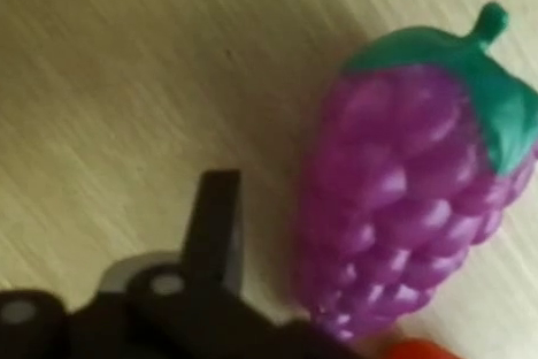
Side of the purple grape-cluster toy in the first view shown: right.
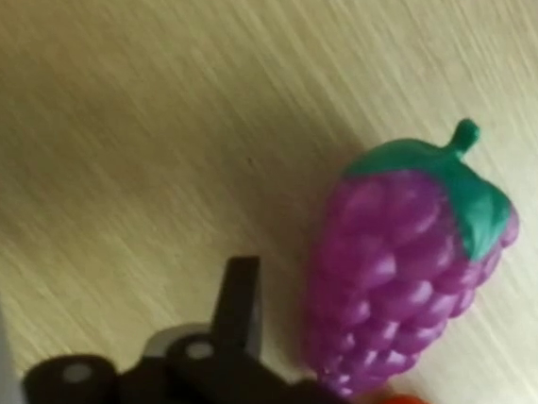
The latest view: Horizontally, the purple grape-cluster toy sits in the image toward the right.
